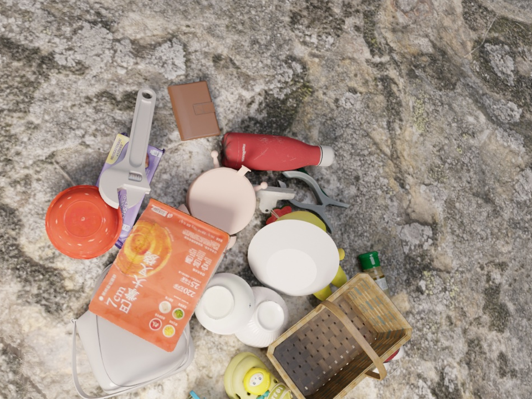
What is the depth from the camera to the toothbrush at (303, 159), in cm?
109.9
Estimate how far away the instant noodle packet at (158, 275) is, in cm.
87.9
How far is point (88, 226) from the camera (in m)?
0.840
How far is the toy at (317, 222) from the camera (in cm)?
101.6
